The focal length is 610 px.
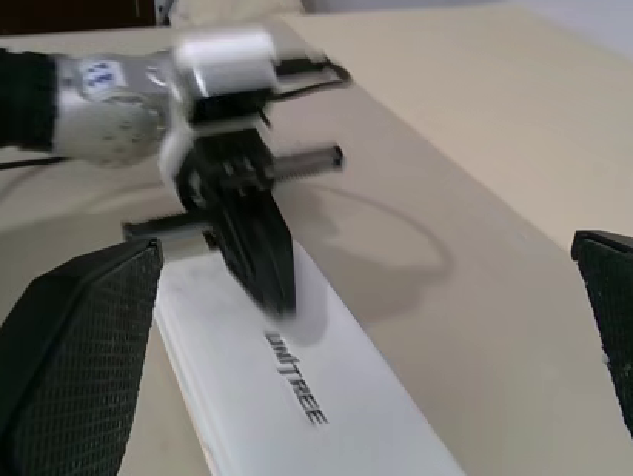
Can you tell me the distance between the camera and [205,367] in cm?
29.4

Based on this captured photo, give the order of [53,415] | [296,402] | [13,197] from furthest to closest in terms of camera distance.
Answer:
[13,197], [296,402], [53,415]

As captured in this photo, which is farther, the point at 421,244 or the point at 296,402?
the point at 421,244

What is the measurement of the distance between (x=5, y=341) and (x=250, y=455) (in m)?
0.21

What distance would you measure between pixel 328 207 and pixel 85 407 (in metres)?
0.38

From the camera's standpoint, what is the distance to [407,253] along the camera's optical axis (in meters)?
0.41

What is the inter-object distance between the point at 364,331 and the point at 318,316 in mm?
37

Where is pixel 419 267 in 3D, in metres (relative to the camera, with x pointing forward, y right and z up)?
(0.397, 0.067, -0.019)

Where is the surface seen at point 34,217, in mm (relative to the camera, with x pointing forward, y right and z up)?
(389, -181, 13)

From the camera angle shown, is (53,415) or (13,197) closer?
(53,415)

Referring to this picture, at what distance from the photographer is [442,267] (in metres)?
0.40

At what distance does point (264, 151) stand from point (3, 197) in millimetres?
202

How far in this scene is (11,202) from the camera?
39.9 cm

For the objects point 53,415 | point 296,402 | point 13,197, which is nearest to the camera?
point 53,415

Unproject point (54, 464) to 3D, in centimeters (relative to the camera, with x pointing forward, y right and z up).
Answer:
(6.5, -2.8, -2.4)

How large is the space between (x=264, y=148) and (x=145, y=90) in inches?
3.62

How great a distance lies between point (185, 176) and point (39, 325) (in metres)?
0.26

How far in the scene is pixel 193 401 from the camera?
279 millimetres

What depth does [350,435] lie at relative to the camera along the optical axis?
0.27 metres

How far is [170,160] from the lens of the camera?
1.091 feet

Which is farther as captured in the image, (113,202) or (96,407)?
(113,202)

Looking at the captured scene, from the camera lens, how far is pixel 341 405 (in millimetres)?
283

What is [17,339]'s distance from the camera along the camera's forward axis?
0.220 ft
